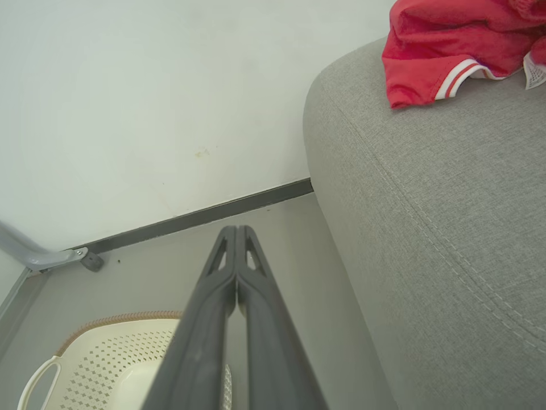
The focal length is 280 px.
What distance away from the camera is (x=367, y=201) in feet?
0.917

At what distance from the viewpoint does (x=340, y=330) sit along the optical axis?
1.595 feet

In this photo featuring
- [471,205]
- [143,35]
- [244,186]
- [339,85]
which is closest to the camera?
[471,205]

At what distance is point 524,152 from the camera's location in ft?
0.671

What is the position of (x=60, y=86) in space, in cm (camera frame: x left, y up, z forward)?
(41.9, 23.5, 51.9)

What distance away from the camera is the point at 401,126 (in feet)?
0.916

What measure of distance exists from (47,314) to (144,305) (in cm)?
33.6

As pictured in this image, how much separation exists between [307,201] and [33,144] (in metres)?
0.665

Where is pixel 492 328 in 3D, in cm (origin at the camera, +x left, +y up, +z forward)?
(-13.0, -7.2, 16.4)

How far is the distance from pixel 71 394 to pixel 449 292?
0.584 metres

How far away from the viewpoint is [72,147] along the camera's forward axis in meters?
0.601

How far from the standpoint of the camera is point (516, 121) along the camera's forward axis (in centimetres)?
22.4

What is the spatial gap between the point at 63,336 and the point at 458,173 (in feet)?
2.815

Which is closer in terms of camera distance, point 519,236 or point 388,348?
point 519,236

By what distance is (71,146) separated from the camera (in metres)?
0.599

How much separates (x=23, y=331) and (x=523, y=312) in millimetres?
1031

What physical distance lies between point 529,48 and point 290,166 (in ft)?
1.597

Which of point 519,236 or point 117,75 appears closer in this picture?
point 519,236

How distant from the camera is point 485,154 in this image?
218mm

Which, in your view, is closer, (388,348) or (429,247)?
(429,247)

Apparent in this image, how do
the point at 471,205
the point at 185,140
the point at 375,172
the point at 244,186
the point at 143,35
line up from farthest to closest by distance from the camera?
the point at 244,186 → the point at 185,140 → the point at 143,35 → the point at 375,172 → the point at 471,205

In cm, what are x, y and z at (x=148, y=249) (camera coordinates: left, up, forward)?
(36.4, -13.0, 78.0)

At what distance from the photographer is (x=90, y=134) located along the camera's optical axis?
58.7cm
